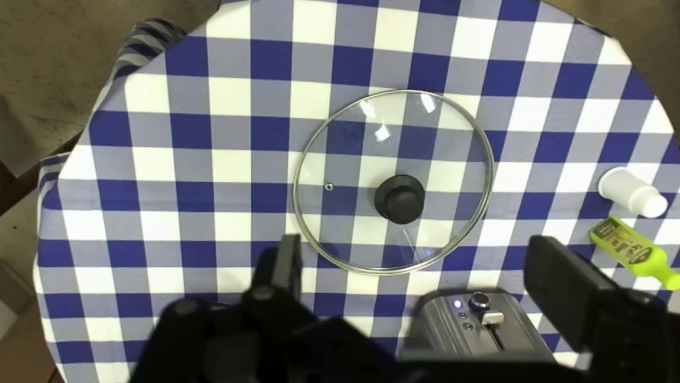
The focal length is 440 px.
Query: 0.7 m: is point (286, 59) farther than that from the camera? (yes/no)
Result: no
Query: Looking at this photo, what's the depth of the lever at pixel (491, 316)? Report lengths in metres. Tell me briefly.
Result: Roughly 0.591 m.
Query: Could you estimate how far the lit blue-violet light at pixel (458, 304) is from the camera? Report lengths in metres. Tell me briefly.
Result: Maybe 0.619 m.
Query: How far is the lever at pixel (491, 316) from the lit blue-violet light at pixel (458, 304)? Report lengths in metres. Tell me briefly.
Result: Approximately 0.047 m.
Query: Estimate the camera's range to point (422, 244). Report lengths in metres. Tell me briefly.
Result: 0.599 m.
